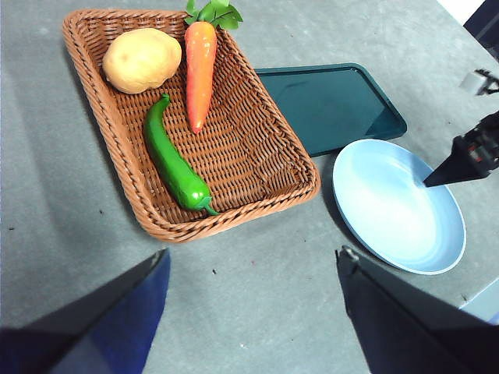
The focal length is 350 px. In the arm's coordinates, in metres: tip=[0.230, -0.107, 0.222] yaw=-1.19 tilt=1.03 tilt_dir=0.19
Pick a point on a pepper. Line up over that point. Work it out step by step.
Pepper: at (173, 157)
Spot straight below the gripper: (176, 367)
Error right in the image ≈ -0.035 m
Error up in the image ≈ 0.180 m
Image right, in the arm's axes = (cos(yaw), sin(yaw)) = (cos(-1.19), sin(-1.19)) = (0.372, -0.928)
Image up, in the arm's axes = (-sin(yaw), cos(yaw)) = (0.928, 0.372)
Move = error right × image right + error up × image up = -0.035 × (0.372, -0.928) + 0.180 × (0.928, 0.372) = (0.154, 0.099) m
Goal = tip + move = (0.230, -0.107) + (0.154, 0.099) = (0.384, -0.008) m
Length of the move = √(0.154² + 0.099²) = 0.183 m
Lined up before the move (within 0.02 m)? 0.183 ≥ 0.02, so no
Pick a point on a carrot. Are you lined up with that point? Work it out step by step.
Carrot: at (200, 66)
Spot straight below the gripper: (176, 367)
Error right in the image ≈ -0.022 m (measured in the arm's xy plane; from this camera angle, the point appears right of the landing spot)
Error up in the image ≈ 0.308 m
Image right, in the arm's axes = (cos(yaw), sin(yaw)) = (cos(-1.19), sin(-1.19)) = (0.372, -0.928)
Image up, in the arm's axes = (-sin(yaw), cos(yaw)) = (0.928, 0.372)
Move = error right × image right + error up × image up = -0.022 × (0.372, -0.928) + 0.308 × (0.928, 0.372) = (0.278, 0.135) m
Goal = tip + move = (0.230, -0.107) + (0.278, 0.135) = (0.508, 0.028) m
Length of the move = √(0.278² + 0.135²) = 0.309 m
Lined up (within 0.02 m)? 0.309 ≥ 0.02, so no
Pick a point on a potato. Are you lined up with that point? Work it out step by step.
Potato: at (142, 60)
Spot straight below the gripper: (176, 367)
Error right in the image ≈ -0.085 m
Error up in the image ≈ 0.285 m
Image right, in the arm's axes = (cos(yaw), sin(yaw)) = (cos(-1.19), sin(-1.19)) = (0.372, -0.928)
Image up, in the arm's axes = (-sin(yaw), cos(yaw)) = (0.928, 0.372)
Move = error right × image right + error up × image up = -0.085 × (0.372, -0.928) + 0.285 × (0.928, 0.372) = (0.233, 0.185) m
Goal = tip + move = (0.230, -0.107) + (0.233, 0.185) = (0.463, 0.078) m
Length of the move = √(0.233² + 0.185²) = 0.298 m
Lined up (within 0.02 m)? 0.298 ≥ 0.02, so no
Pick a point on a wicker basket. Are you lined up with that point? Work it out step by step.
Wicker basket: at (300, 167)
Spot straight below the gripper: (176, 367)
Error right in the image ≈ 0.100 m
Error up in the image ≈ 0.191 m
Image right, in the arm's axes = (cos(yaw), sin(yaw)) = (cos(-1.19), sin(-1.19)) = (0.372, -0.928)
Image up, in the arm's axes = (-sin(yaw), cos(yaw)) = (0.928, 0.372)
Move = error right × image right + error up × image up = 0.100 × (0.372, -0.928) + 0.191 × (0.928, 0.372) = (0.214, -0.022) m
Goal = tip + move = (0.230, -0.107) + (0.214, -0.022) = (0.444, -0.129) m
Length of the move = √(0.214² + (-0.022)²) = 0.215 m
Lined up (within 0.02 m)? 0.215 ≥ 0.02, so no
